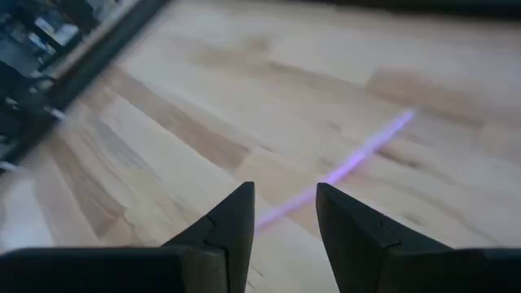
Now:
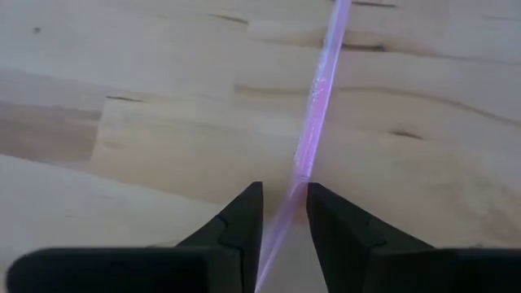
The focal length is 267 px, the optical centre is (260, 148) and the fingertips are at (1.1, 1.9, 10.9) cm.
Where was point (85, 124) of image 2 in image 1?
[242, 153]
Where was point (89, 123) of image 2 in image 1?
[242, 152]
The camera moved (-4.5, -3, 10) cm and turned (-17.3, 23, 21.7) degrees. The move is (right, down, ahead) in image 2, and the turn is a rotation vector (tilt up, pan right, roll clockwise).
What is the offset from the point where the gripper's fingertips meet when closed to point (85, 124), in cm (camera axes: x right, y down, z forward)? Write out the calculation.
In image 1: (242, 153)
Lens distortion: small
Without the rotation = (242, 153) rotated by (17.3, -23, -21.7) degrees = (111, 97)
Disparity in y = 97 − 124 = -27 px
Pixels from centre = 97 − 148 = -51 px
Depth = (focal length × move down − pixels from centre × move ahead) ÷ disparity = (267 × (-3) − (-51) × 10) ÷ (-27) = (-801 − (-510)) ÷ (-27) = -291 ÷ (-27) = 10.8 cm
Right of the camera = (x − centre x) × depth ÷ focal length = (85 − 260) × 10.8 ÷ 267 = -7.1 cm
Down from the camera = (y − centre y) × depth ÷ focal length = (124 − 148) × 10.8 ÷ 267 = -1.0 cm
From the fingertips = (right, down, depth) − fingertips = (-7.1, -1.0, 10.8) − (1.1, 1.9, 10.9) = (-8.2, -2.9, -0.1) cm
Between the fingers? no
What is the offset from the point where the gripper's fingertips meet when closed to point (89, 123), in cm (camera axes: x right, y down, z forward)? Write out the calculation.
In image 1: (242, 152)
Lens distortion: small
Without the rotation = (242, 152) rotated by (17.3, -23, -21.7) degrees = (110, 96)
Disparity in y = 96 − 123 = -27 px
Pixels from centre = 96 − 148 = -52 px
Depth = (focal length × move down − pixels from centre × move ahead) ÷ disparity = (267 × (-3) − (-52) × 10) ÷ (-27) = (-801 − (-520)) ÷ (-27) = -281 ÷ (-27) = 10.4 cm
Right of the camera = (x − centre x) × depth ÷ focal length = (89 − 260) × 10.4 ÷ 267 = -6.7 cm
Down from the camera = (y − centre y) × depth ÷ focal length = (123 − 148) × 10.4 ÷ 267 = -1.0 cm
From the fingertips = (right, down, depth) − fingertips = (-6.7, -1.0, 10.4) − (1.1, 1.9, 10.9) = (-7.8, -2.9, -0.5) cm
Between the fingers? no
